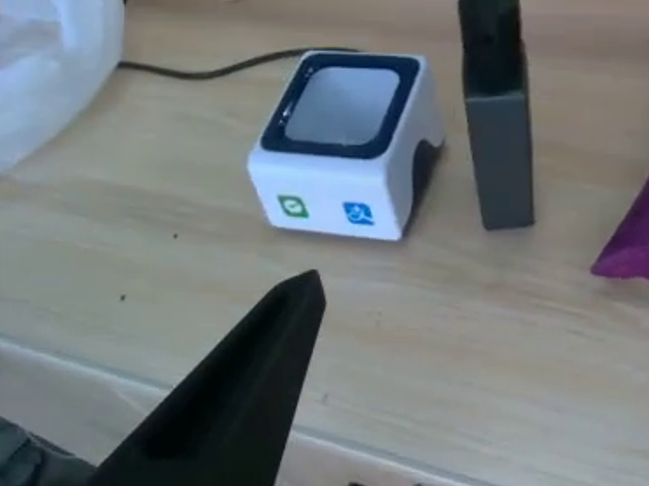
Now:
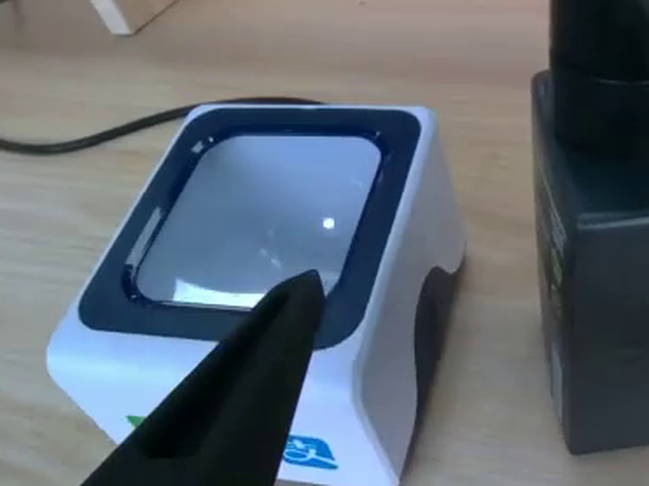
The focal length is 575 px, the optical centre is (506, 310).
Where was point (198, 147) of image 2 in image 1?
[308, 73]
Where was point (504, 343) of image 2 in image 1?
[461, 185]
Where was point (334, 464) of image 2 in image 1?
[372, 221]
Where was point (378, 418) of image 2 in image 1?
[393, 195]
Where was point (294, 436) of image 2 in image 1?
[353, 203]
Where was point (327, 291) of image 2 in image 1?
[371, 138]
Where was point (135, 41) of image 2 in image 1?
[238, 6]
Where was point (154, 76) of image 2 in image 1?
[254, 32]
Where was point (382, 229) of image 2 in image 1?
[398, 112]
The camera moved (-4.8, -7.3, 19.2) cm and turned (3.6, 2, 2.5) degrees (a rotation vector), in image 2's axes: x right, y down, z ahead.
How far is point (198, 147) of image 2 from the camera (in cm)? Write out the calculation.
In image 1: (308, 73)
Lens distortion: small
With the camera's turn undone = (308, 73) rotated by (-3.6, -2, -2.5) degrees = (281, 121)
Shift in x = 281 − 198 = 83 px
Pixels from centre = 281 − 506 = -225 px
Depth = (focal length × move right − pixels from centre × move ahead) / shift = (575 × (-4.8) − (-225) × 19.2) / 83 = (-2760 − (-4320)) / 83 = 1560 / 83 = 18.8 cm
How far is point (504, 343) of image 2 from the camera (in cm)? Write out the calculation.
In image 1: (461, 185)
Lens distortion: small
With the camera's turn undone = (461, 185) rotated by (-3.6, -2, -2.5) degrees = (437, 224)
Shift in y = 224 − 343 = -119 px
Pixels from centre = 224 − 310 = -86 px
Depth = (focal length × move down − pixels from centre × move ahead) / shift = (575 × (-7.3) − (-86) × 19.2) / (-119) = (-4197.5 − (-1651.2)) / (-119) = -2546.3 / (-119) = 21.4 cm
